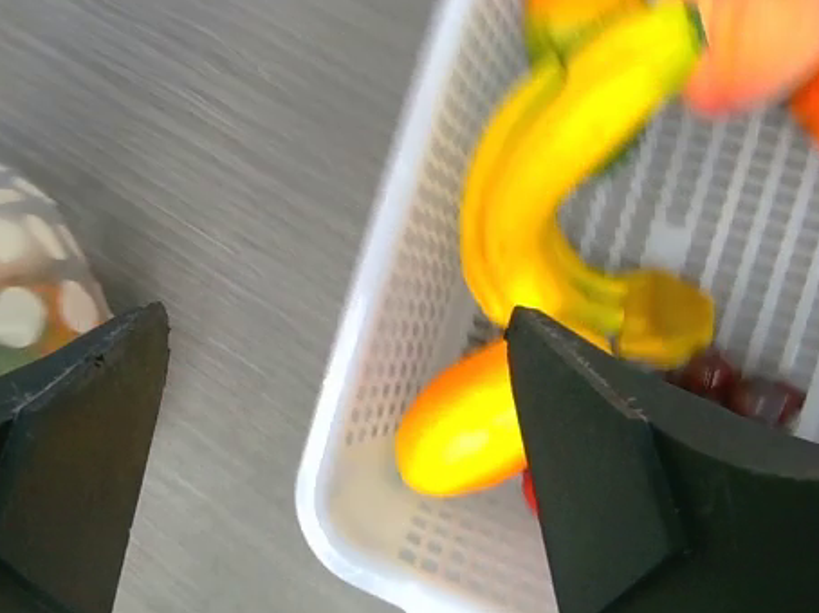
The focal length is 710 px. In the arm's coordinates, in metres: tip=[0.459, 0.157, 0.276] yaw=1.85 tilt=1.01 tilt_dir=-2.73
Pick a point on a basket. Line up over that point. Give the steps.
Basket: at (800, 238)
Where the gripper would land: (434, 319)
Offset right in the picture: about 0.186 m
Offset up in the picture: about 0.041 m
Picture right, in the arm's axes = (cos(yaw), sin(yaw)) = (cos(1.85), sin(1.85)) = (-0.276, 0.961)
Picture up, in the arm's axes = (-sin(yaw), cos(yaw)) = (-0.961, -0.276)
Move = offset right * picture right + offset up * picture up = 0.186 * (-0.276, 0.961) + 0.041 * (-0.961, -0.276) = (-0.091, 0.167) m
New position = tip + move = (0.459, 0.157) + (-0.091, 0.167) = (0.368, 0.324) m
Length of the move = sqrt((-0.091)^2 + 0.167^2) = 0.190 m
Lined up before moving (within 0.02 m)? 0.190 >= 0.02, so no
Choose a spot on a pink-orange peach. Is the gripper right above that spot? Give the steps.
Pink-orange peach: at (771, 0)
Where the gripper would land: (434, 319)
Offset right in the picture: about 0.144 m
Offset up in the picture: about 0.127 m
Picture right, in the arm's axes = (cos(yaw), sin(yaw)) = (cos(1.85), sin(1.85)) = (-0.276, 0.961)
Picture up, in the arm's axes = (-sin(yaw), cos(yaw)) = (-0.961, -0.276)
Move = offset right * picture right + offset up * picture up = 0.144 * (-0.276, 0.961) + 0.127 * (-0.961, -0.276) = (-0.162, 0.103) m
New position = tip + move = (0.459, 0.157) + (-0.162, 0.103) = (0.297, 0.260) m
Length of the move = sqrt((-0.162)^2 + 0.103^2) = 0.192 m
Lined up (within 0.02 m)? 0.192 >= 0.02, so no
